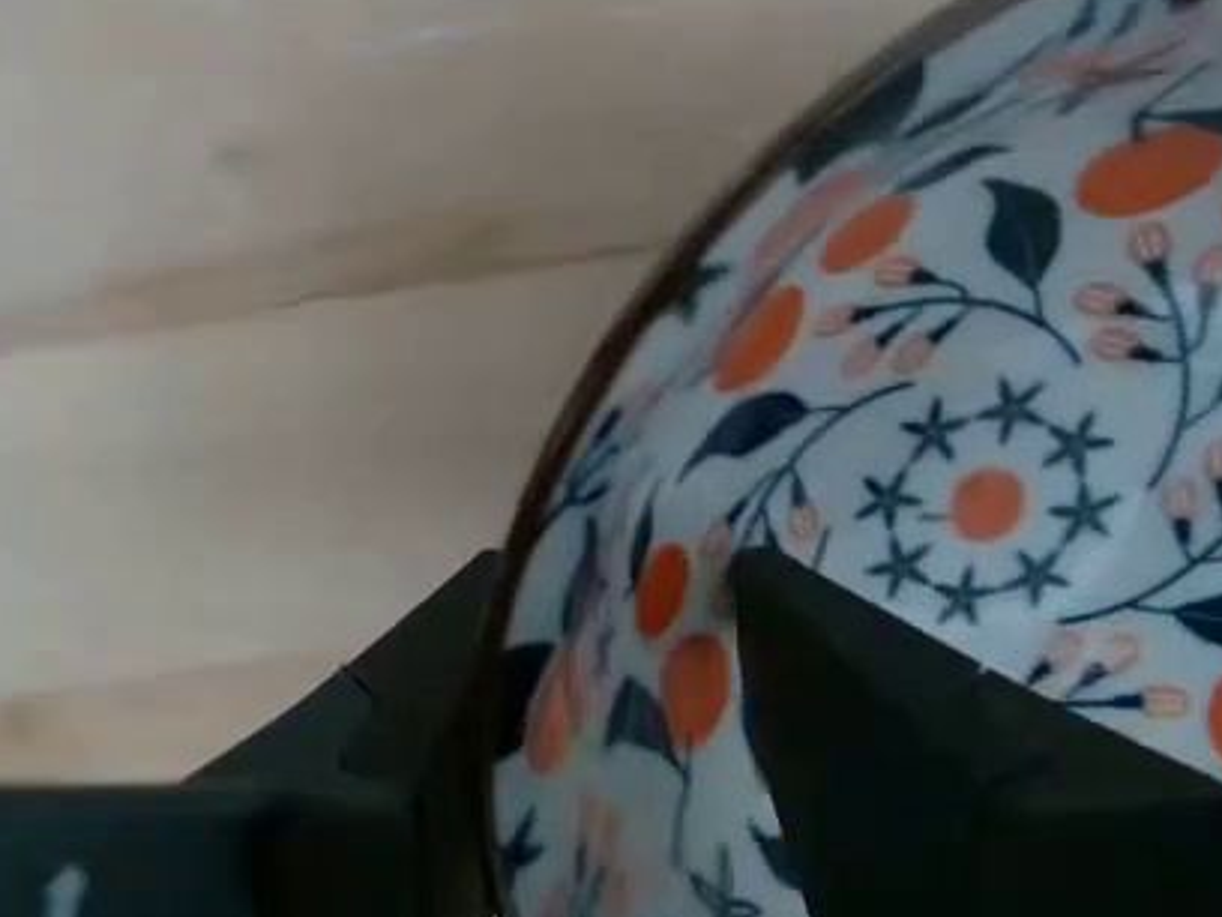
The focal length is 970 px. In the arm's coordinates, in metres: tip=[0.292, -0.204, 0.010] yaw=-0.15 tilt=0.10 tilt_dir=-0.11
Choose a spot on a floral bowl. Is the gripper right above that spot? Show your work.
Floral bowl: pixel (1079, 397)
Where the gripper would land: (636, 600)
Gap right in the image ~ 0.052 m
Gap up in the image ~ 0.021 m
Image right, in the arm's axes = (cos(yaw), sin(yaw)) = (cos(-0.15), sin(-0.15)) = (0.989, -0.149)
Image up, in the arm's axes = (-sin(yaw), cos(yaw)) = (0.149, 0.989)
Move = gap right * image right + gap up * image up = 0.052 * (0.989, -0.149) + 0.021 * (0.149, 0.989) = (0.055, 0.013) m
Goal = tip + move = (0.292, -0.204) + (0.055, 0.013) = (0.347, -0.191) m
Length of the move = sqrt(0.055**2 + 0.013**2) = 0.057 m
Lined up (within 0.02 m)? 0.057 >= 0.02, so no
